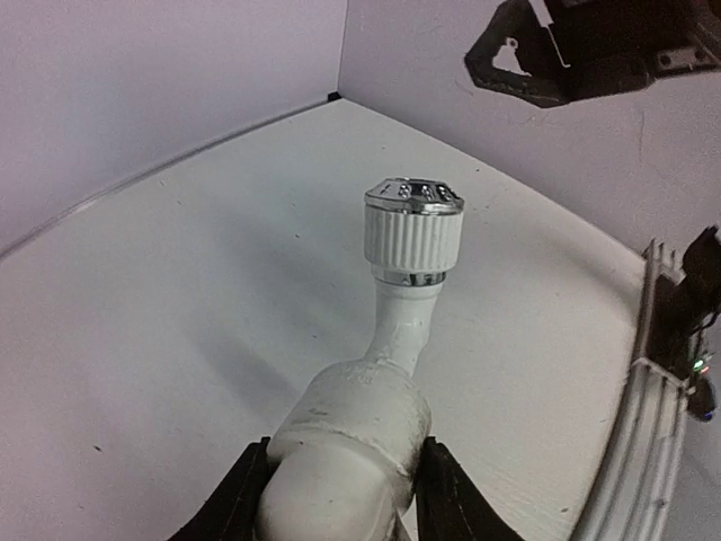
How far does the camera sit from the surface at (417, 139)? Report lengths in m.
0.697 meters
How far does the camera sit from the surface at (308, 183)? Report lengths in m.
0.554 meters
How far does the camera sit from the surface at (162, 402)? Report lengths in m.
0.300 meters
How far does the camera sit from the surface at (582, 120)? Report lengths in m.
0.533 meters
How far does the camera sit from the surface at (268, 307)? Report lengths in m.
0.390 meters
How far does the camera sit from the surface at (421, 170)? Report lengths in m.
0.615 meters
